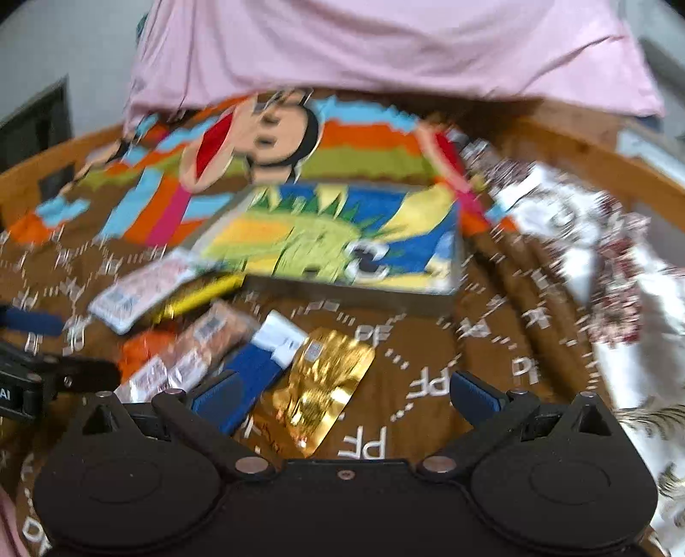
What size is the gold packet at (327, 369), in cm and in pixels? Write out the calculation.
Real size ≈ 8.4 cm
Edges: (285, 428), (351, 338)
Apparent size = √((351 - 285)² + (428 - 338)²) = 112 px
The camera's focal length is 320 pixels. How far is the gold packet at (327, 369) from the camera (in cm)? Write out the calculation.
Depth = focal length × real size / apparent size = 320 × 8.4 / 112 = 24.0 cm
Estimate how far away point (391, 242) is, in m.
0.427
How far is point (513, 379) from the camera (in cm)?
21.7
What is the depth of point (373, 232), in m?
0.452
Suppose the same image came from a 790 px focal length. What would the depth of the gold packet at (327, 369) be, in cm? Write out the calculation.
Depth = focal length × real size / apparent size = 790 × 8.4 / 112 = 59.2 cm
